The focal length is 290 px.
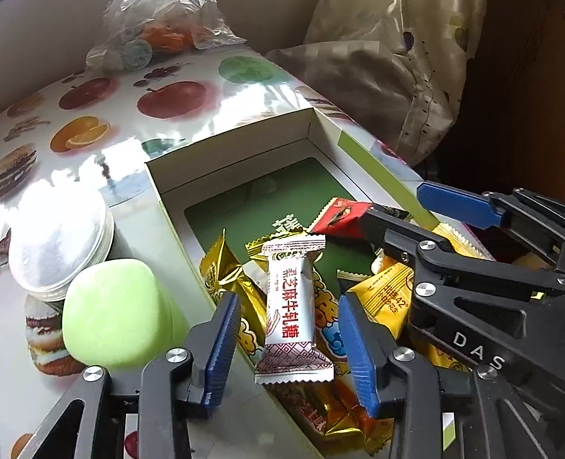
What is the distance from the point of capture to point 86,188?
13.3 centimetres

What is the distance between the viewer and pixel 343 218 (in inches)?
7.17

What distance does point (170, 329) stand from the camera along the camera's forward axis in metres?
0.11

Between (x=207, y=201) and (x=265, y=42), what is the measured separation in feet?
1.73

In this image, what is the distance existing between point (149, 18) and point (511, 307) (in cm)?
45.5

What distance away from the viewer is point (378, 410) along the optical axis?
61 mm

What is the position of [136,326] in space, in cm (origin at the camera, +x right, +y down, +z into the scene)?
(-5.5, 3.7, 9.5)

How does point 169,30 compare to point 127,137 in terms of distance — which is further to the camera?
point 169,30

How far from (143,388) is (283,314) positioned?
0.07m

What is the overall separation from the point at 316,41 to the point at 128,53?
1.329 ft

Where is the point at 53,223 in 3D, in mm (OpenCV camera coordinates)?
(-123, -3, 119)

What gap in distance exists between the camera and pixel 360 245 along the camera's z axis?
7.65 inches

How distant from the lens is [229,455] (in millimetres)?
118

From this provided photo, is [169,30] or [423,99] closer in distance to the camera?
[169,30]

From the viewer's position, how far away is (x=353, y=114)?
52.9 centimetres

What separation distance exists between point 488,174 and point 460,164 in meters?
0.10

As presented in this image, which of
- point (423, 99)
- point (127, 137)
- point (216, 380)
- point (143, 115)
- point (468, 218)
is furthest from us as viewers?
point (423, 99)

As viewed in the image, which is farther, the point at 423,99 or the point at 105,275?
the point at 423,99

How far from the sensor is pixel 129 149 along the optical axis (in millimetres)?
237

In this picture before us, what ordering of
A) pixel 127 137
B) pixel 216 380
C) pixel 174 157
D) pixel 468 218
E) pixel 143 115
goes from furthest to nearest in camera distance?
pixel 143 115 > pixel 127 137 > pixel 174 157 > pixel 468 218 > pixel 216 380

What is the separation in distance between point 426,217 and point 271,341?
0.14m

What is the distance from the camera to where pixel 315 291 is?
0.14 m

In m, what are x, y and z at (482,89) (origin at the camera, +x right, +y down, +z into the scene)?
(0.508, -0.356, 0.538)
